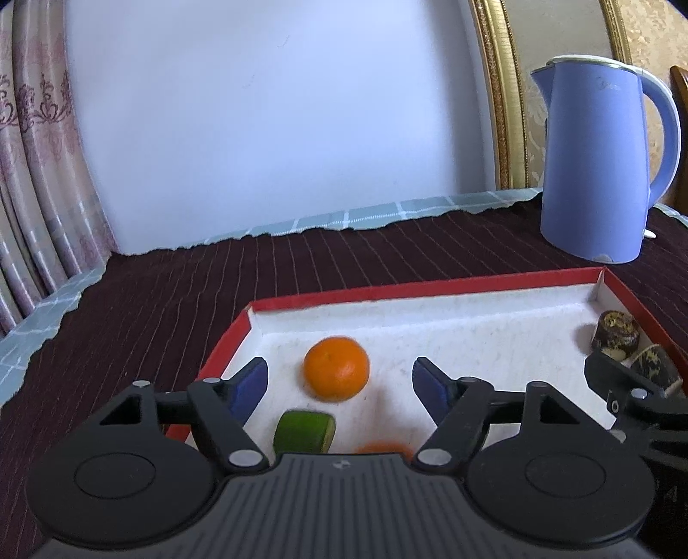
Between the blue kettle @ x=595, y=159 and point x=207, y=292, the distance is 0.484 m.
Between the red-rimmed white tray @ x=275, y=303 and the orange @ x=336, y=369, the one that lies farther from the camera is the red-rimmed white tray.
Between the blue kettle @ x=595, y=159 and point x=434, y=53, the one that lies farther from the camera is point x=434, y=53.
The distance between the lens and point x=523, y=275 is 0.231 m.
Measured in 3D, the distance from point x=356, y=224 to the orange @ x=336, y=369 is 0.339 m.
The z-distance from the camera to point x=558, y=405 is 0.072 m.
Point x=370, y=310 and the red-rimmed white tray @ x=275, y=303 are 0.078 m apart.
